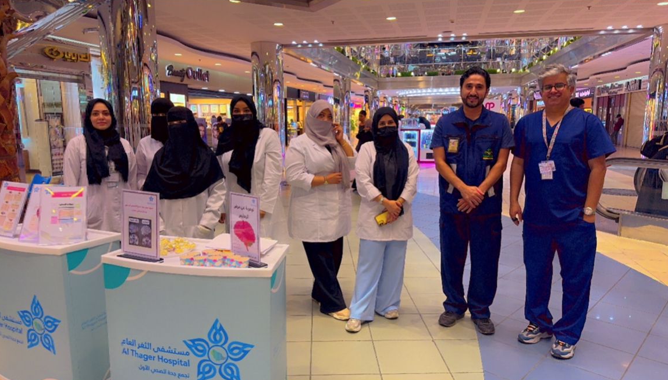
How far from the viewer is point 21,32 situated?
15.2 feet

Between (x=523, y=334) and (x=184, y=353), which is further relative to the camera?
(x=523, y=334)

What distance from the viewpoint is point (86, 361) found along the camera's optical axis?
222 centimetres

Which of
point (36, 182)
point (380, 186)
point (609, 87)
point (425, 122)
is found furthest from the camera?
point (609, 87)

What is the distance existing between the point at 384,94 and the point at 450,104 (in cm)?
1401

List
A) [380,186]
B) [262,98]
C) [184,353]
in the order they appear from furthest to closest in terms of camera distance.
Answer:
[262,98], [380,186], [184,353]

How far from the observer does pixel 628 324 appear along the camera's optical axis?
3109mm

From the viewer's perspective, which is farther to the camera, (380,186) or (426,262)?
(426,262)

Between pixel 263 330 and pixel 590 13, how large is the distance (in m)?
8.27

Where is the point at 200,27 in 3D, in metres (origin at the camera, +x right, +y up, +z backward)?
(-2.60, 3.15, -8.31)

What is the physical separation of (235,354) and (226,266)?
0.39 m

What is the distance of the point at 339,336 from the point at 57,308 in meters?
1.67

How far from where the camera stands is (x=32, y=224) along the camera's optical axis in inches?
88.9

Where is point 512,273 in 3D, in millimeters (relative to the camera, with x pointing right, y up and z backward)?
(1743, -817, -4182)

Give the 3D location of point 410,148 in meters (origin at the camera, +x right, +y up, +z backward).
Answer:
(0.56, 0.30, -3.11)

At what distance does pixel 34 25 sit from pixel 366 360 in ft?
16.3

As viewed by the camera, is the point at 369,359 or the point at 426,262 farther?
the point at 426,262

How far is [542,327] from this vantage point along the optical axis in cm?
284

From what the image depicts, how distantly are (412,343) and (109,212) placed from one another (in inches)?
88.1

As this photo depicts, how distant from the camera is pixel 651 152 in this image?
231 inches

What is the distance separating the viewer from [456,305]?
3.09 meters

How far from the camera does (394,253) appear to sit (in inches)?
120

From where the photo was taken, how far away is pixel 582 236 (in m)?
2.59
